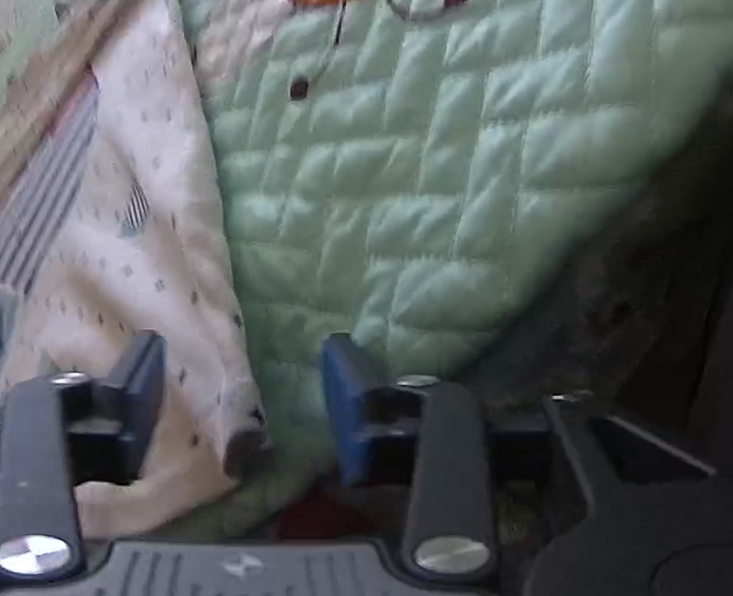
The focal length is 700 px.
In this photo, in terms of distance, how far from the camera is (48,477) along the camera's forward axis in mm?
69

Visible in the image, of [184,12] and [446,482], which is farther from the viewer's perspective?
[184,12]

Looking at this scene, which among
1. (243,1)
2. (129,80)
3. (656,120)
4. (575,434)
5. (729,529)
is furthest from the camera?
(129,80)

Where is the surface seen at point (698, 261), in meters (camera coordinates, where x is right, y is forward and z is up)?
(0.073, 0.144, 0.005)

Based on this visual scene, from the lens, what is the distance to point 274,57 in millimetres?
214

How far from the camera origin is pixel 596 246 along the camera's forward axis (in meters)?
0.14

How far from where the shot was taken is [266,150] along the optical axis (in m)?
0.20

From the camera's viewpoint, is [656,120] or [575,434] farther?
[656,120]

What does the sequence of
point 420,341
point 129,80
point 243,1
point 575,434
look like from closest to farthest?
point 575,434
point 420,341
point 243,1
point 129,80

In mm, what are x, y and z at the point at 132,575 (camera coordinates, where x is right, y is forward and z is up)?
(-20, 59, -26)

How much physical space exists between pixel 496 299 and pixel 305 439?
0.195 feet

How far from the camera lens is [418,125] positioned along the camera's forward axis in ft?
0.54

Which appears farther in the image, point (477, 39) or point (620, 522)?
point (477, 39)

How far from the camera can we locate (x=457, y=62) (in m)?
0.16

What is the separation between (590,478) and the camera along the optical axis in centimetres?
7.6

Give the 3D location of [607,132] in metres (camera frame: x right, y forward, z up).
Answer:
(0.046, 0.126, 0.029)

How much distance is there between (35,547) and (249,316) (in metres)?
0.14

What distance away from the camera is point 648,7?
4.74 inches

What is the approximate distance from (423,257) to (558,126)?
42 millimetres

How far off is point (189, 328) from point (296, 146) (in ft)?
0.20

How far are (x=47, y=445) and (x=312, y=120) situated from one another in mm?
138

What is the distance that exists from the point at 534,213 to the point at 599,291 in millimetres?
24

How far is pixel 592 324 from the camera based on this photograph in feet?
0.49
